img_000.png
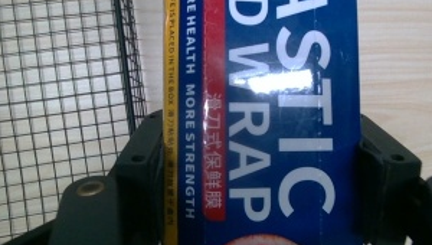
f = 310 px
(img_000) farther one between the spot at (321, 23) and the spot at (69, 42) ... spot at (69, 42)
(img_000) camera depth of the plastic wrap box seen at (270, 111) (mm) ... 75
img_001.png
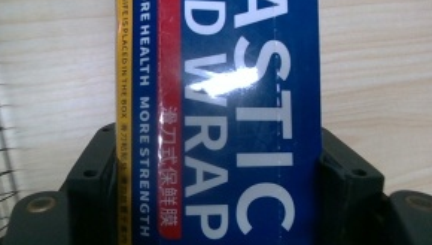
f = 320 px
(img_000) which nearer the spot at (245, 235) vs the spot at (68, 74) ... spot at (245, 235)
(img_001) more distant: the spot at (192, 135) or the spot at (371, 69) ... spot at (371, 69)
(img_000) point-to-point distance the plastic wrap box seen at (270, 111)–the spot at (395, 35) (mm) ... 261
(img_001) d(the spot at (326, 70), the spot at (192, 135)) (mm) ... 166
